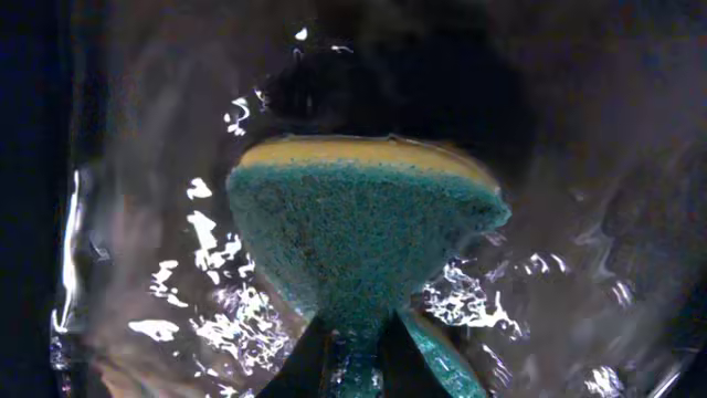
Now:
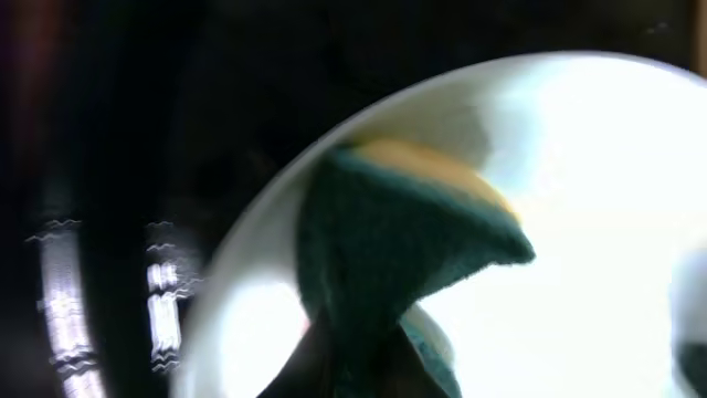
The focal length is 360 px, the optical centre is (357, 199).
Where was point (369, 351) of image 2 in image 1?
on the gripper
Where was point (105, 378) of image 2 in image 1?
out of view
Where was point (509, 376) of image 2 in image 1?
out of view
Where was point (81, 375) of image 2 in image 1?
out of view
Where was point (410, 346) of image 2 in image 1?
on the gripper
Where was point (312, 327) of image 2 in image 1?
on the gripper
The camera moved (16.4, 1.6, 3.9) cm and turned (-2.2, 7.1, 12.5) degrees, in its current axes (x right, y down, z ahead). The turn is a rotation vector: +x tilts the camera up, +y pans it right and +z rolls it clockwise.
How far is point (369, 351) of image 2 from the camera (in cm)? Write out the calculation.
Match in image 1: it moves with the camera, so can't triangulate
Depth by eye ≈ 7.5 cm
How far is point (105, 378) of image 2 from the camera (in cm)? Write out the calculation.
Match in image 1: out of view, so can't triangulate
Depth by eye ≈ 10.4 cm
